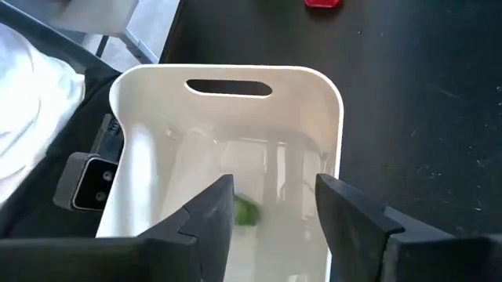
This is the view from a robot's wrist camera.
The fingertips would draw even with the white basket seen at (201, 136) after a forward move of 3.9in.
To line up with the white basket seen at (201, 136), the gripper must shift left.
